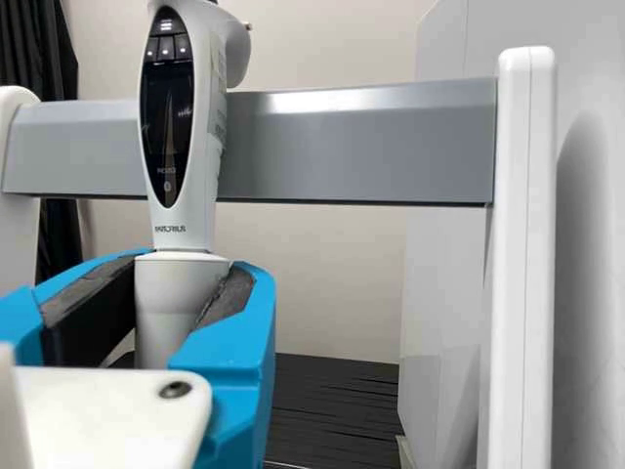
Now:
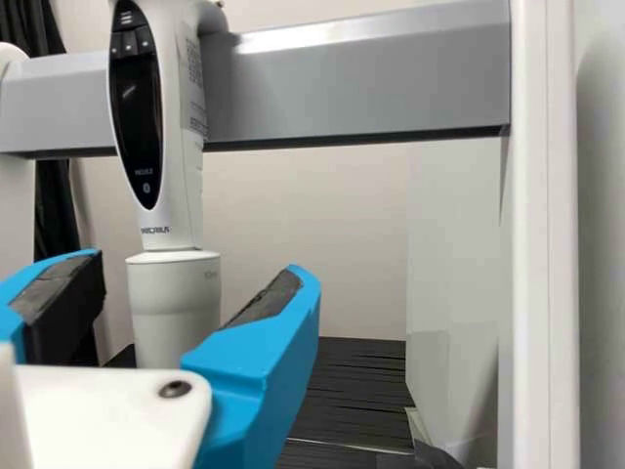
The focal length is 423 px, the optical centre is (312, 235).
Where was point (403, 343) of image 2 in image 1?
[397, 366]
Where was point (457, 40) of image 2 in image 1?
[447, 118]
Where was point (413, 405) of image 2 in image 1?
[403, 434]
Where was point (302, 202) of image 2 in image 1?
[302, 222]
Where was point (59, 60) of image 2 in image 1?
[69, 107]
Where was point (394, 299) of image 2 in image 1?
[390, 322]
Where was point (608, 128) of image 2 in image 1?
[590, 206]
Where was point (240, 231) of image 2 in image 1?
[240, 248]
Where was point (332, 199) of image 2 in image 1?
[332, 221]
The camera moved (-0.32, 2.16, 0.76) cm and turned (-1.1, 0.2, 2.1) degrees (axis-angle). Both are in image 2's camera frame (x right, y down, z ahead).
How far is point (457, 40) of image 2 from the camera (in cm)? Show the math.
Match in image 1: (447, 118)
Lens distortion: small
Corrected for the turn = (447, 118) rotated by (1.1, -0.2, -2.1) degrees = (442, 104)
Shift in y = 104 - 40 = 64 px
Pixels from centre = 104 - 235 = -131 px
Depth = (focal length · move down - pixels from centre · move ahead) / shift = (423 · 2.16 - (-131) · 0.76) / 64 = (913.68 - (-99.56)) / 64 = 1013.24 / 64 = 15.8 cm
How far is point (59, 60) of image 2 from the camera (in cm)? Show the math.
Match in image 1: (69, 107)
Lens distortion: small
Corrected for the turn = (69, 107) rotated by (1.1, -0.2, -2.1) degrees = (61, 107)
Shift in y = 107 - 60 = 47 px
Pixels from centre = 107 - 235 = -128 px
Depth = (focal length · move down - pixels from centre · move ahead) / shift = (423 · 2.16 - (-128) · 0.76) / 47 = (913.68 - (-97.28)) / 47 = 1010.96 / 47 = 21.5 cm
